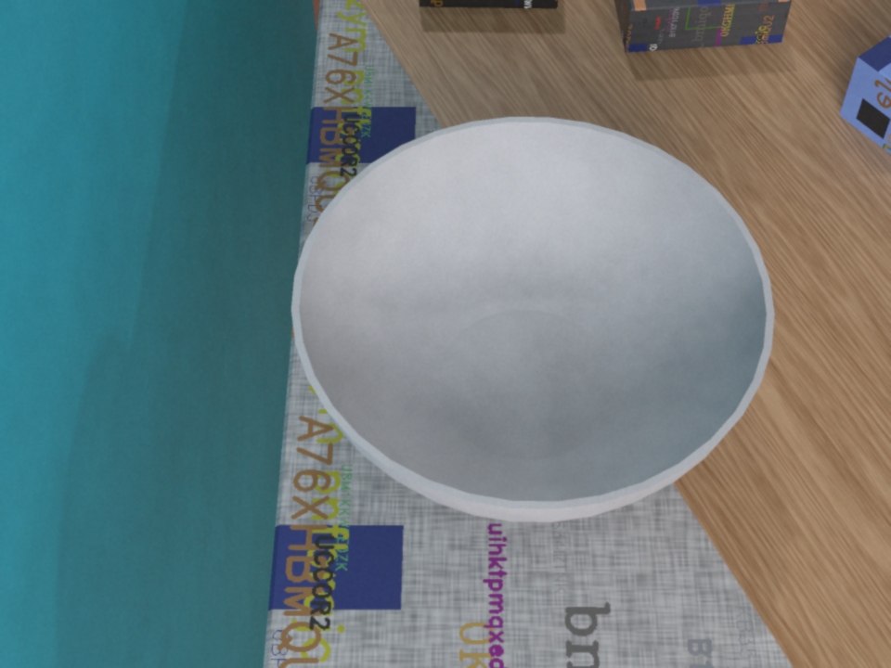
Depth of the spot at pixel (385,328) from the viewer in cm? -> 61.4
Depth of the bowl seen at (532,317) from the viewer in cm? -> 63.1
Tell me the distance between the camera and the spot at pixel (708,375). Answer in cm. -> 58.4
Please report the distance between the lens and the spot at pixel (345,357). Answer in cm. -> 58.9
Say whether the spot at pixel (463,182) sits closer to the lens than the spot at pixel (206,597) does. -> yes
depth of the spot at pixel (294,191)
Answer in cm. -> 138.5
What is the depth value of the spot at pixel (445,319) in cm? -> 62.8
